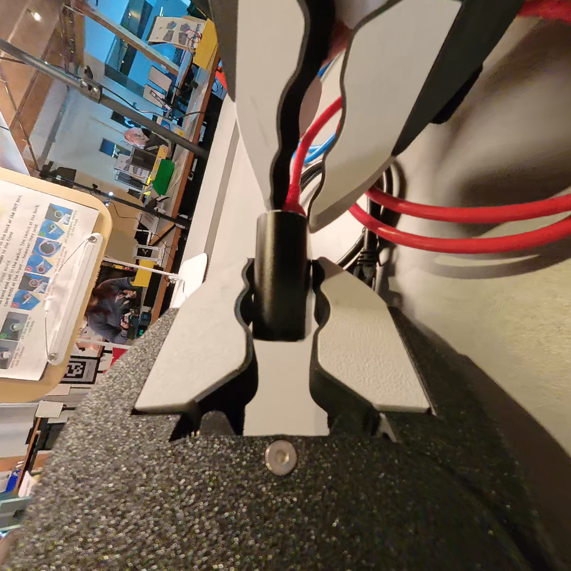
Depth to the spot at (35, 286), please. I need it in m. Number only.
0.400
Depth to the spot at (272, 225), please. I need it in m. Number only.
0.096
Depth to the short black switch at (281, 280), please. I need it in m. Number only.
0.094
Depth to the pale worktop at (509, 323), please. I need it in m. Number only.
0.107
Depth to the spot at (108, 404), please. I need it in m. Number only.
0.063
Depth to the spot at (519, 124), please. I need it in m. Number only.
0.121
